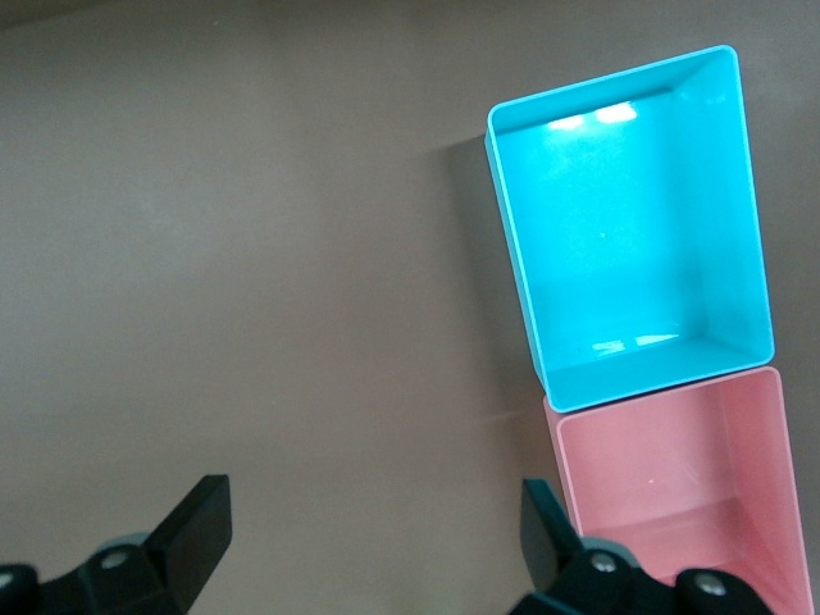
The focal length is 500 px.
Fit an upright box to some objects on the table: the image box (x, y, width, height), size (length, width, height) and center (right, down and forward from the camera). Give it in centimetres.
1. blue plastic bin: [486, 46, 288, 365]; [32.5, 25.0, 9.2]; [22.7, -7.6, 54.4] cm

